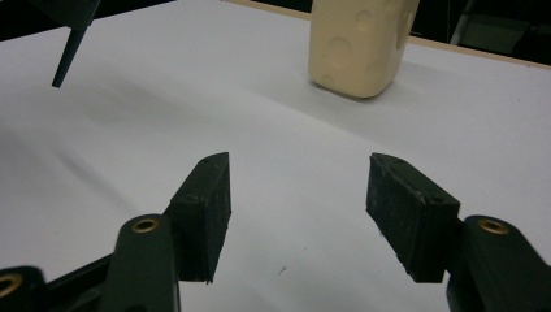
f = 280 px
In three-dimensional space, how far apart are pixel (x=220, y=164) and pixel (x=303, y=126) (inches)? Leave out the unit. 6.9
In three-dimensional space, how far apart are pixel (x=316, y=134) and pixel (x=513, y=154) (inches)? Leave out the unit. 6.3
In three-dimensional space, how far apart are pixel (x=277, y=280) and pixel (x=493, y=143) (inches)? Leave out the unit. 8.5
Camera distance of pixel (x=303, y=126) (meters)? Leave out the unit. 0.258
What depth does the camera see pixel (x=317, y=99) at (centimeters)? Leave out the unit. 29.2
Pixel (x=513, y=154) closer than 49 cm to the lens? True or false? true
